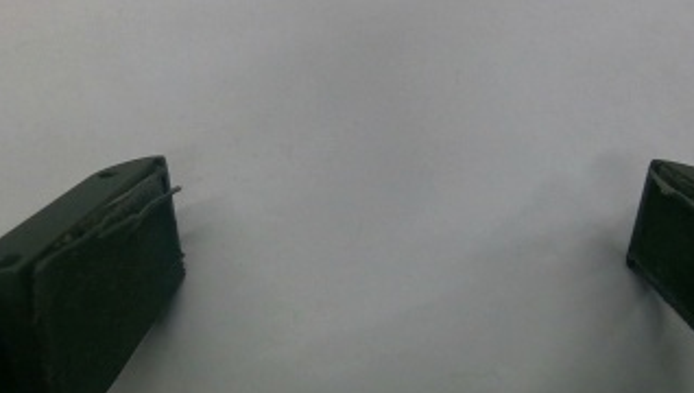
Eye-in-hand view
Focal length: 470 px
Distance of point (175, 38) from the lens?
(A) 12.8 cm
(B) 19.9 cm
(A) 12.8 cm
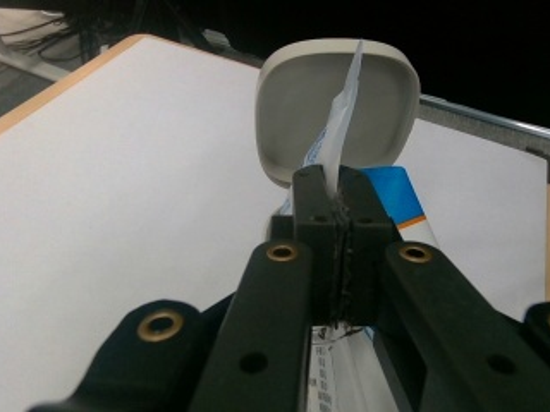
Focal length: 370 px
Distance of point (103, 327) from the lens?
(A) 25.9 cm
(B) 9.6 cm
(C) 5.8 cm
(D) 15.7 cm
(A) 25.9 cm
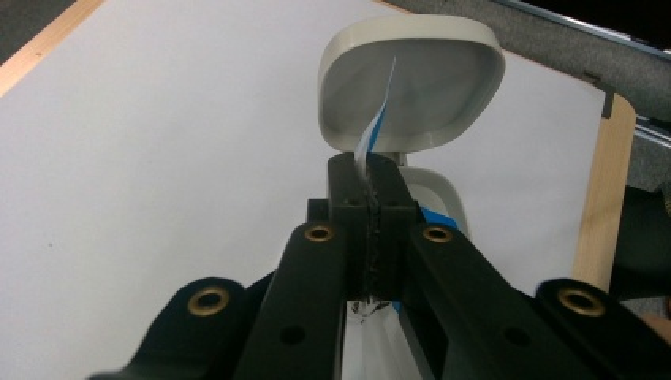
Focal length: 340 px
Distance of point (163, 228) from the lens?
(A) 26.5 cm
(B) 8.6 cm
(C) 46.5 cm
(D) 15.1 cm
(A) 26.5 cm
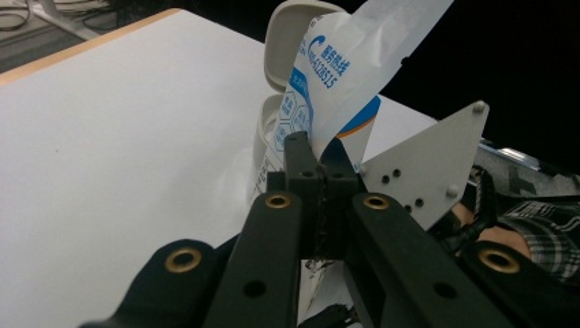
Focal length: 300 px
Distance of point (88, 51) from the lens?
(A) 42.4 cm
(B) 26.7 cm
(A) 42.4 cm
